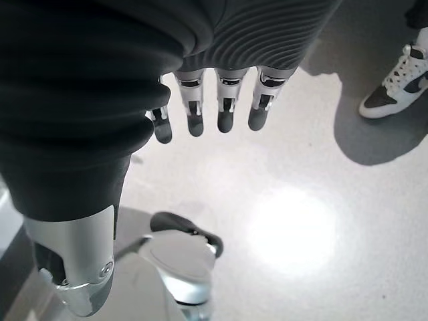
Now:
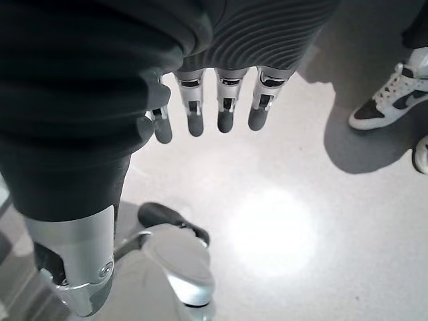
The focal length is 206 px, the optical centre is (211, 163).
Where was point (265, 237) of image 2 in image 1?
[280, 238]
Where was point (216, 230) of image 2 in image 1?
[229, 235]
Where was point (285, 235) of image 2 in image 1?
[301, 235]
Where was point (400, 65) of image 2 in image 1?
[408, 47]
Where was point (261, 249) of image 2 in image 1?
[277, 251]
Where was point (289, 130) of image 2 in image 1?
[296, 126]
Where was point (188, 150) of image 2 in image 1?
[194, 156]
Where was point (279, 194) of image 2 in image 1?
[291, 194]
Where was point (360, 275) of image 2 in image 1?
[386, 272]
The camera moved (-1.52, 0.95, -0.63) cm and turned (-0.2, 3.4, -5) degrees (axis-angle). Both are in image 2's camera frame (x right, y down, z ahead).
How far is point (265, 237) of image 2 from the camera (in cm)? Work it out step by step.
Match in image 1: (280, 238)
Lens distortion: small
With the camera's turn undone = (280, 238) rotated by (0.2, -3.4, 5) degrees = (260, 241)
Parallax in x = 260 - 265 = -5 px, too small to triangulate
Estimated depth ≈ 55.9 cm
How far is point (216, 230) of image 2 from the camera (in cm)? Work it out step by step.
Match in image 1: (229, 235)
Lens distortion: small
With the camera's turn undone = (229, 235) rotated by (0.2, -3.4, 5) degrees = (210, 235)
Parallax in x = 210 - 216 = -6 px, too small to triangulate
Estimated depth ≈ 55.3 cm
